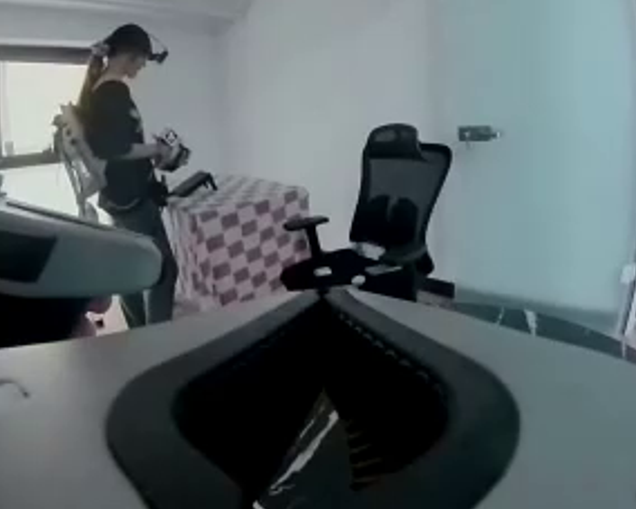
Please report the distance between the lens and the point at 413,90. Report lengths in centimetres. I'd estimate 172.2 cm.
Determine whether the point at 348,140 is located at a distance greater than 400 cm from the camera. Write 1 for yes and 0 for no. 0
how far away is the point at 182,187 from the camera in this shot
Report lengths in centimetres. Roughly 171.4 cm from the viewpoint.
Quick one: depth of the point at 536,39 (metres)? Roughly 1.208 m from the viewpoint.
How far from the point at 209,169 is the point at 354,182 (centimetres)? It's about 163.8 cm.
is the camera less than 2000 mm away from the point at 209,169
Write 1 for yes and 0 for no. 0
